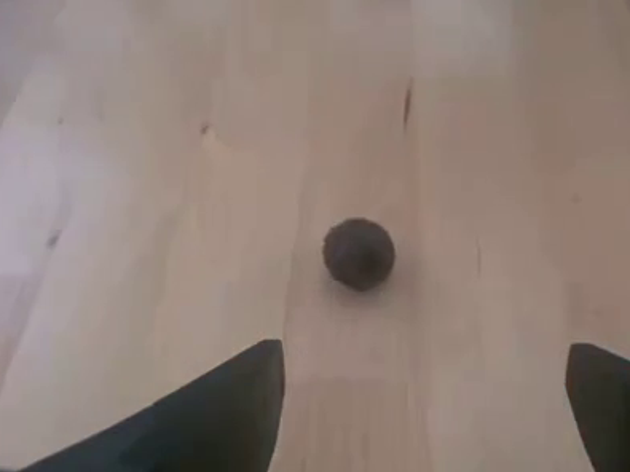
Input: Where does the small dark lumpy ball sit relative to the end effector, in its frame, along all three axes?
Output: 1.9 cm left, 0.9 cm up and 6.6 cm forward
